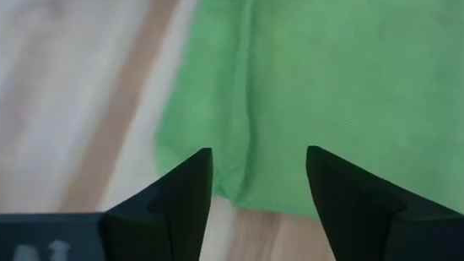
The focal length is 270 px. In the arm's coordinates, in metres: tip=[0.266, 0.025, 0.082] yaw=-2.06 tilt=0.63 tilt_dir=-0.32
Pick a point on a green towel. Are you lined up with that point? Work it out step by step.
Green towel: pixel (330, 62)
Going straight down, the gripper lands at: (262, 172)
Offset right in the image ≈ 0.053 m
Offset up in the image ≈ 0.079 m
Image right, in the arm's axes = (cos(yaw), sin(yaw)) = (cos(-2.06), sin(-2.06)) = (-0.470, -0.883)
Image up, in the arm's axes = (-sin(yaw), cos(yaw)) = (0.883, -0.470)
Move = offset right * image right + offset up * image up = 0.053 * (-0.470, -0.883) + 0.079 * (0.883, -0.470) = (0.045, -0.084) m
New position = tip + move = (0.266, 0.025) + (0.045, -0.084) = (0.311, -0.059) m
Length of the move = sqrt(0.045^2 + (-0.084)^2) = 0.095 m
Lined up (within 0.02 m)? 0.095 >= 0.02, so no
